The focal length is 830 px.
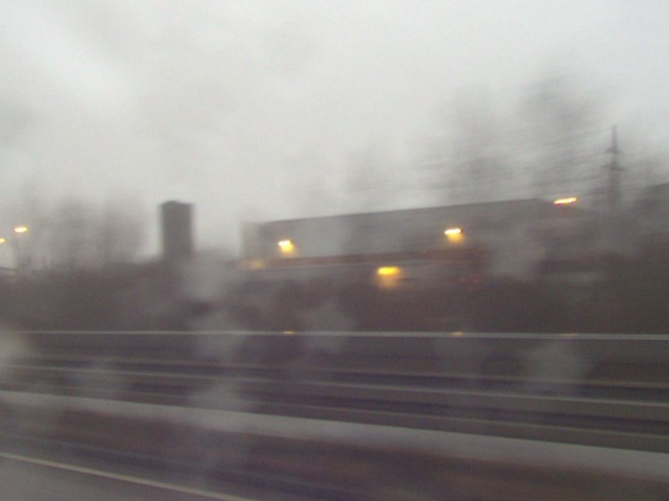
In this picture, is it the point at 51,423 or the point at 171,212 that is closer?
the point at 51,423

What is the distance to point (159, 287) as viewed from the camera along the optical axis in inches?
1161

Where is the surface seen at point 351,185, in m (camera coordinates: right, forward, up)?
(0.58, 31.14, 2.32)

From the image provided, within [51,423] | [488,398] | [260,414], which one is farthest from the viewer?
[51,423]

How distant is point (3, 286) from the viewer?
3718 centimetres

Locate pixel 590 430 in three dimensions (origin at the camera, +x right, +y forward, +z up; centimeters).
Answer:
(171, 567, -118)

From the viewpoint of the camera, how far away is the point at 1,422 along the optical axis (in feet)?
32.5

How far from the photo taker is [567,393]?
6.32 metres

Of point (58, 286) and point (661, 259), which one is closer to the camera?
point (661, 259)

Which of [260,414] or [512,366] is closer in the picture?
[512,366]

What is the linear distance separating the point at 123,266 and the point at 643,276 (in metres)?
18.2

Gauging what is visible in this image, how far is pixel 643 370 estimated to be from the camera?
5.90m

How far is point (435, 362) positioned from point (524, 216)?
1949cm

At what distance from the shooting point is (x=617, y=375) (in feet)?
20.3

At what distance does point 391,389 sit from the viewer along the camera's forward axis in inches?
262

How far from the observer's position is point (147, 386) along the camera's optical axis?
8.49 m

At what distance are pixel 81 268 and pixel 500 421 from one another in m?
28.3

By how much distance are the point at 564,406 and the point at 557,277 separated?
15.3m

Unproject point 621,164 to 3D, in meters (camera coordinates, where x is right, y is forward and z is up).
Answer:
(8.16, 24.70, 2.35)

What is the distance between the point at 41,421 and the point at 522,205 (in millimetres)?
18106

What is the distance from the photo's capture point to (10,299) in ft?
126

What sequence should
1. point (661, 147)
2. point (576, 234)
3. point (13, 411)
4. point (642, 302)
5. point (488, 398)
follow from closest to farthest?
1. point (488, 398)
2. point (13, 411)
3. point (642, 302)
4. point (576, 234)
5. point (661, 147)

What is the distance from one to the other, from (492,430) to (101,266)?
27513mm
